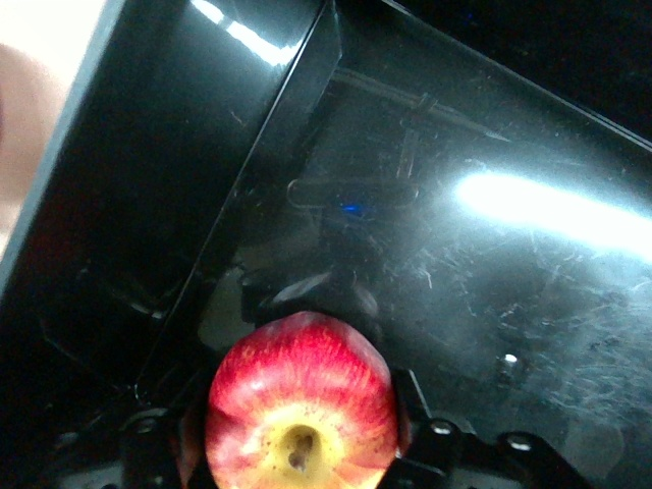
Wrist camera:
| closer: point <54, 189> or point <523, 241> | Point <54, 189>. |
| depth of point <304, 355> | 12.8 centimetres. |
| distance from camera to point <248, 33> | 12.1 centimetres. |
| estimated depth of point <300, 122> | 17.2 centimetres. |
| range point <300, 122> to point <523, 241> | 11.0 centimetres. |
